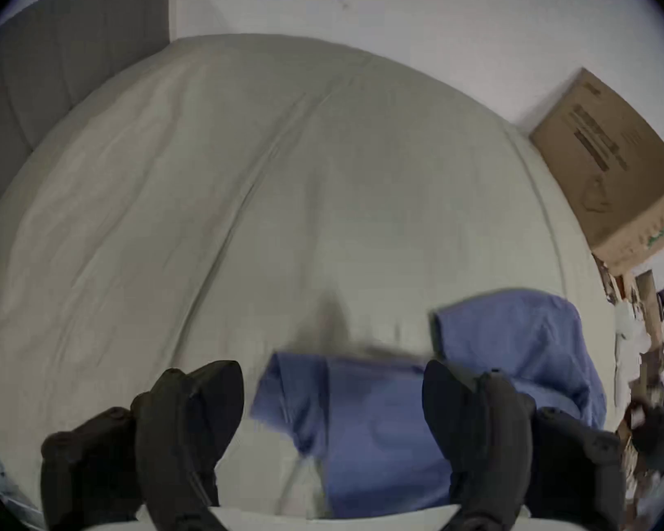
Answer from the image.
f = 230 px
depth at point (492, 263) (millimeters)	230
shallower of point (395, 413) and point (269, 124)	point (395, 413)
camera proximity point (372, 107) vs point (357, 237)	point (357, 237)
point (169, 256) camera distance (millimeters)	150
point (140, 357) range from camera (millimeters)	115
